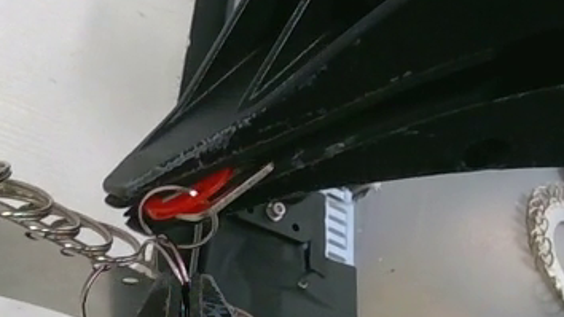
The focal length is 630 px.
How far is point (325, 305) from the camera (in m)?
0.441
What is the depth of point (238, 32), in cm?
16.0
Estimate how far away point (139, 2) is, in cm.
46.8
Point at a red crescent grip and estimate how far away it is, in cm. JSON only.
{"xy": [164, 206], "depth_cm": 14.2}
